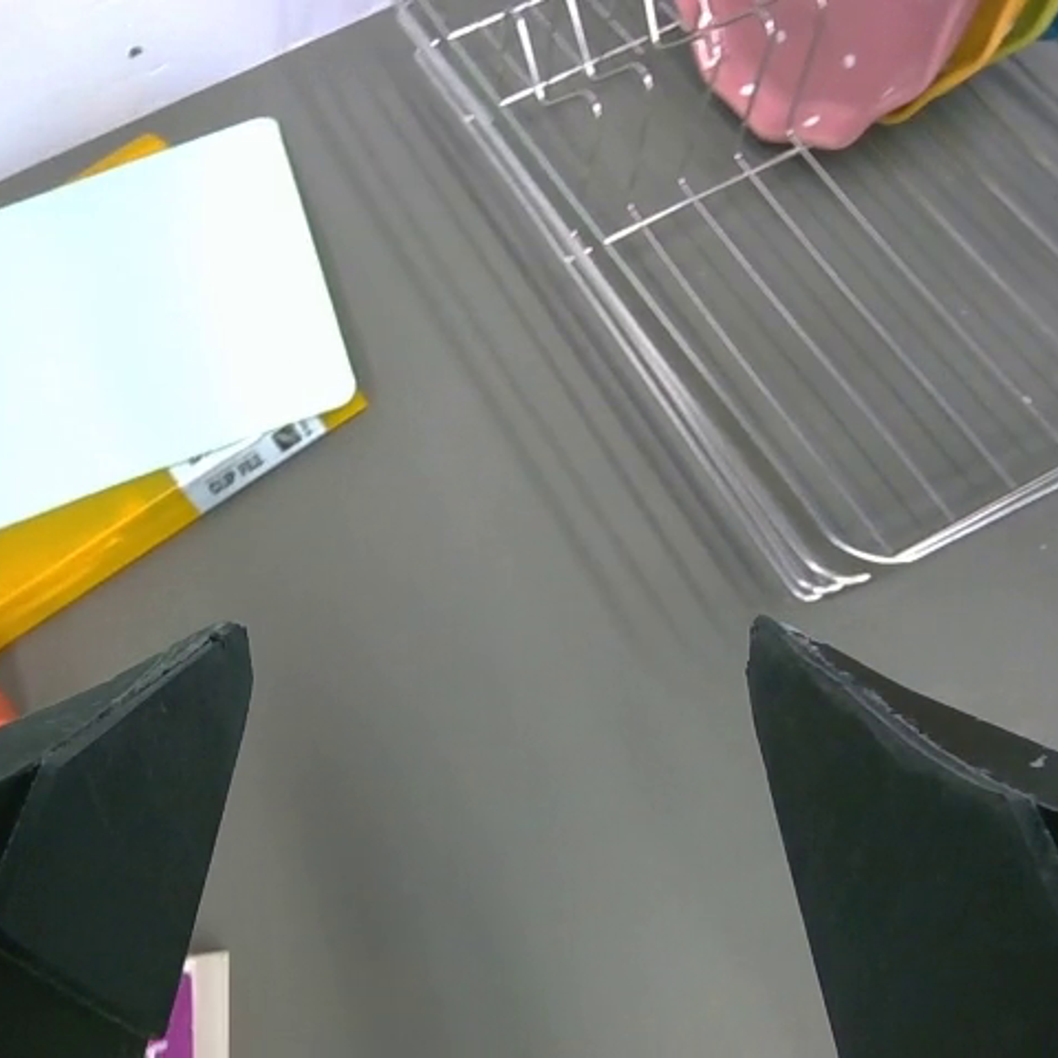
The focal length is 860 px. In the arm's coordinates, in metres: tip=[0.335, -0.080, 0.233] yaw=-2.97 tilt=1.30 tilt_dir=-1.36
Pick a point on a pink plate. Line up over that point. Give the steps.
Pink plate: pixel (882, 49)
Where the gripper would land: (568, 801)
Gap right in the picture ≈ 0.148 m
Gap up in the picture ≈ 0.290 m
Picture right, in the arm's axes = (cos(yaw), sin(yaw)) = (cos(-2.97), sin(-2.97)) = (-0.985, -0.171)
Picture up, in the arm's axes = (-sin(yaw), cos(yaw)) = (0.171, -0.985)
Move = gap right × picture right + gap up × picture up = 0.148 × (-0.985, -0.171) + 0.290 × (0.171, -0.985) = (-0.096, -0.311) m
Goal = tip + move = (0.335, -0.080) + (-0.096, -0.311) = (0.239, -0.391) m
Distance to move = √((-0.096)² + (-0.311)²) = 0.325 m
Lined up before moving (within 0.02 m)? 0.325 ≥ 0.02, so no
